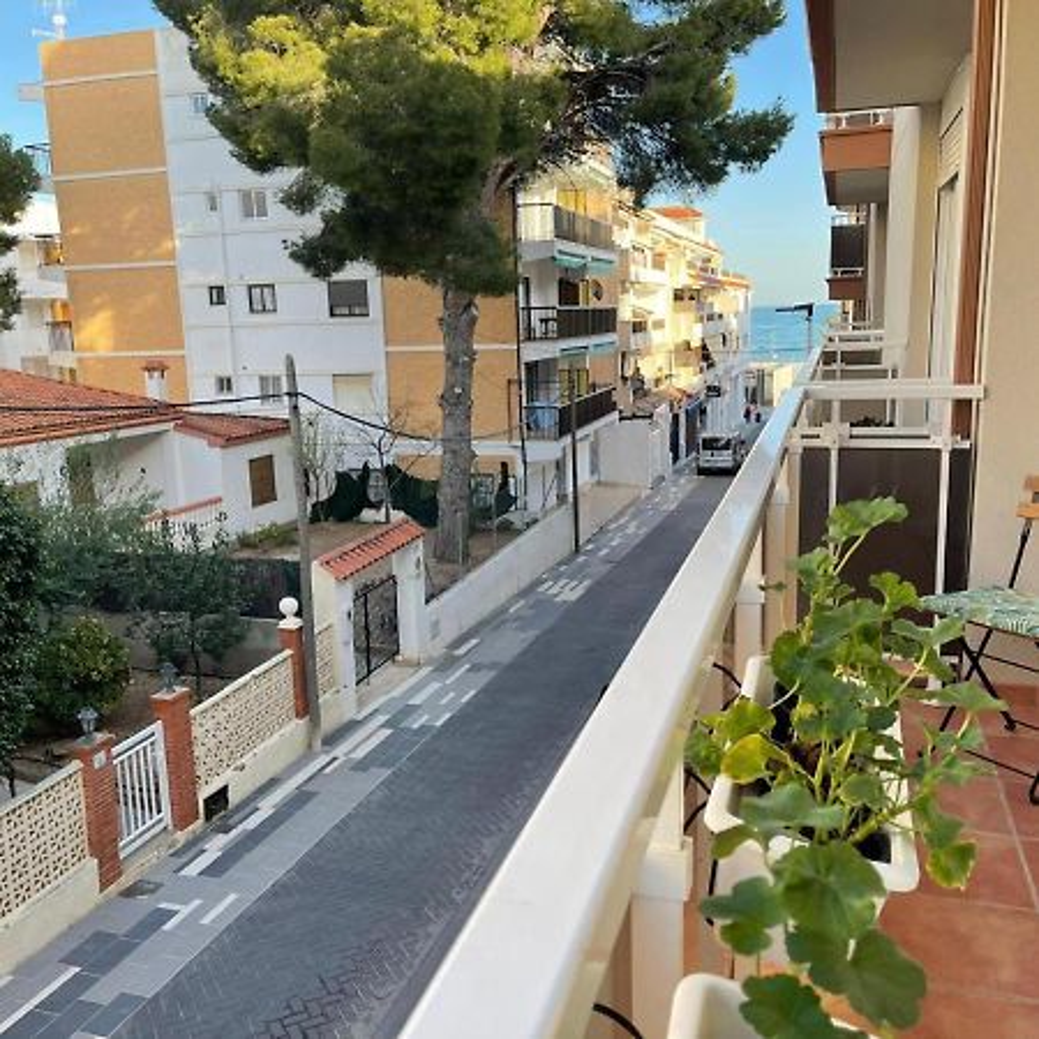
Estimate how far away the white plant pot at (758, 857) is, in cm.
119.0
